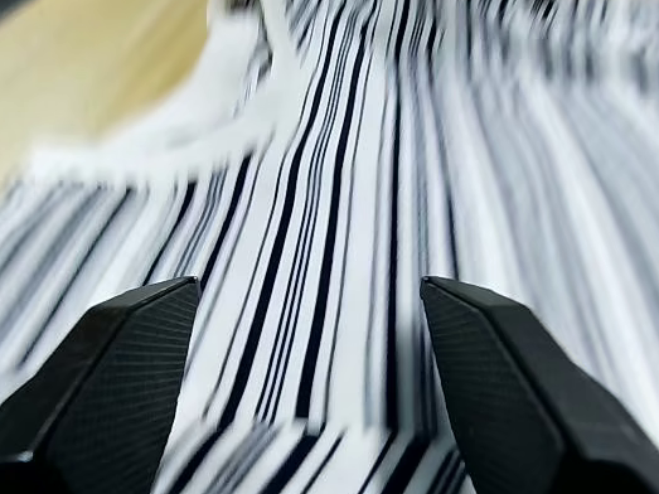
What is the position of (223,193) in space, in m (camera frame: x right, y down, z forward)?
(-0.041, -0.021, 0.148)

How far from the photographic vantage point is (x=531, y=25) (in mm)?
223

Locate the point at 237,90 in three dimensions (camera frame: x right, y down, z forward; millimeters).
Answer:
(-45, -76, 188)

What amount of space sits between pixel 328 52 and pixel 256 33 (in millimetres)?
44

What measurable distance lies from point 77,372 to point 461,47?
0.755 ft

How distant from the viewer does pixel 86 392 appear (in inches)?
2.12

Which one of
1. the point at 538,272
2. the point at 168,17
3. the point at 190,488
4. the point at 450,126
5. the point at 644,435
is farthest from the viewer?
the point at 168,17

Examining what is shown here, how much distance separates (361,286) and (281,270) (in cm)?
2.7

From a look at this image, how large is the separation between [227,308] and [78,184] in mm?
81

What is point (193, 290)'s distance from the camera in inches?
3.95

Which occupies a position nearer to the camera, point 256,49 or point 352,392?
point 352,392

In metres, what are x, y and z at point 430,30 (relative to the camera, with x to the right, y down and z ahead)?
(0.056, -0.121, 0.222)

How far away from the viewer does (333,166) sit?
159mm

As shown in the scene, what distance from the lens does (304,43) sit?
0.22m

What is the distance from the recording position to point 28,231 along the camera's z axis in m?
0.13

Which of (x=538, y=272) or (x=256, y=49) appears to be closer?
(x=538, y=272)

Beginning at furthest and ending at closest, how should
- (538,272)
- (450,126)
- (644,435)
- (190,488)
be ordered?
(450,126) → (538,272) → (190,488) → (644,435)

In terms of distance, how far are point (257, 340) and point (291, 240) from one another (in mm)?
39

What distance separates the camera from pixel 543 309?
0.381ft

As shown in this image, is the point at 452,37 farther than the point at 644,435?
Yes

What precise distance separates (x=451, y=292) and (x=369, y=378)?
0.121ft

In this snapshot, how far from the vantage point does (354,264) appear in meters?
0.13

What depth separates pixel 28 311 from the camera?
113 mm
